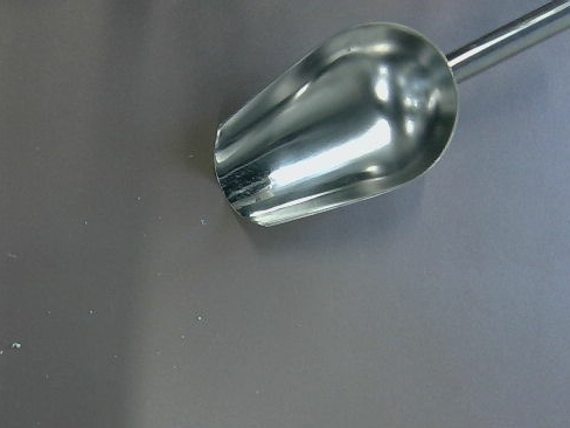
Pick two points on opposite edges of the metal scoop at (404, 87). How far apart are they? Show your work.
Physical size: about 8.7 cm
Edges: (359, 27), (448, 145)
Size in the image = sqrt((448 - 359)^2 + (145 - 27)^2) = 148 px
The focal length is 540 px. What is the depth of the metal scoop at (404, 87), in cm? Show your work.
Depth = focal length * physical size / size in the image = 540 * 8.7 / 148 = 31.7 cm
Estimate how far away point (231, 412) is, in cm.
35.2
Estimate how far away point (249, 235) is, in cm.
35.2
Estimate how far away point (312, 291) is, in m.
0.354
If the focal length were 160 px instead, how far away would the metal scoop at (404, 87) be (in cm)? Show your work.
Depth = focal length * physical size / size in the image = 160 * 8.7 / 148 = 9.4 cm
